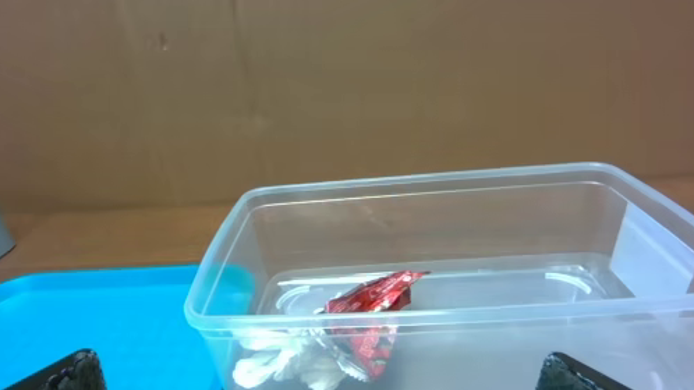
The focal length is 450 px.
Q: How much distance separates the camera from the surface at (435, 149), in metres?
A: The estimated depth of the surface at (435, 149) from the camera is 0.604 m.
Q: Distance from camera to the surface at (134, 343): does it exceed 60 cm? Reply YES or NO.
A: NO
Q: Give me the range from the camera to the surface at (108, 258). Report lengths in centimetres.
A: Measured from the camera, the surface at (108, 258) is 52.9 cm away.
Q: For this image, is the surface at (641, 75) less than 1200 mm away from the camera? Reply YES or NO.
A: YES
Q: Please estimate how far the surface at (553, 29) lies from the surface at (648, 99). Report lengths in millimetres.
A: A string stretched from the surface at (553, 29) to the surface at (648, 99) would measure 148 mm.
